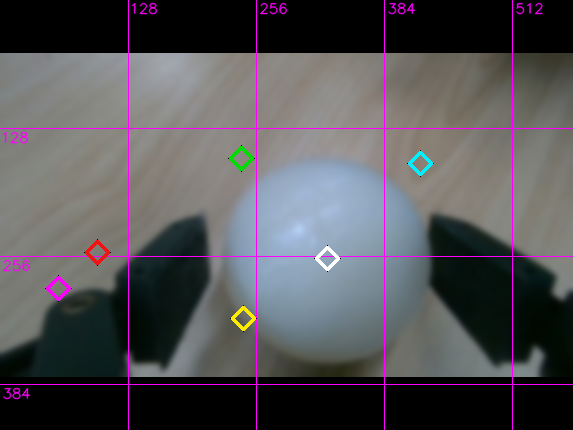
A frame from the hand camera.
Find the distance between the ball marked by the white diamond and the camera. roughly 8.1 centimeters
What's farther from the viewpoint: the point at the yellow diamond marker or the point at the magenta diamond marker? the point at the magenta diamond marker
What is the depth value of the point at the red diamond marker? roughly 12.4 centimeters
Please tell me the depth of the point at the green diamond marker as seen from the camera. roughly 14.1 centimeters
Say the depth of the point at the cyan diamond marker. roughly 13.7 centimeters
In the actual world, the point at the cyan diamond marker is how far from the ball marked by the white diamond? roughly 8.4 centimeters
